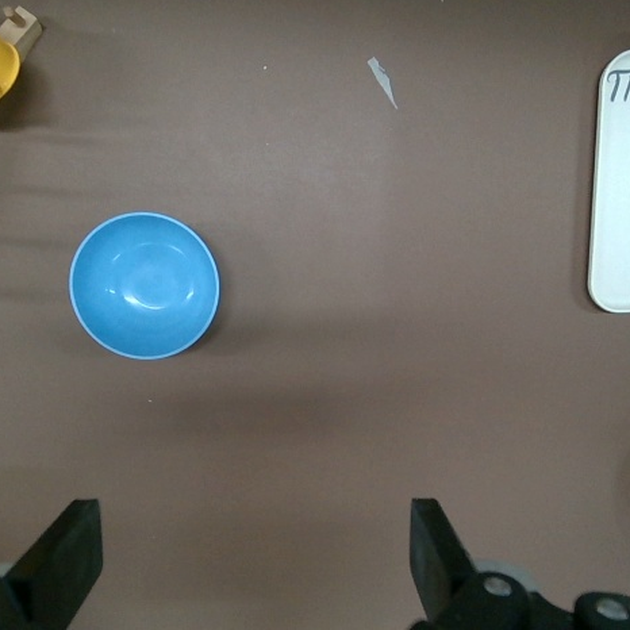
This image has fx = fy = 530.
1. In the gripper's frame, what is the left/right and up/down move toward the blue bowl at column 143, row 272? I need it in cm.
left: 13.5 centimetres and up: 7.0 centimetres
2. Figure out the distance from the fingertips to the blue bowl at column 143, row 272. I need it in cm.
38.8 centimetres
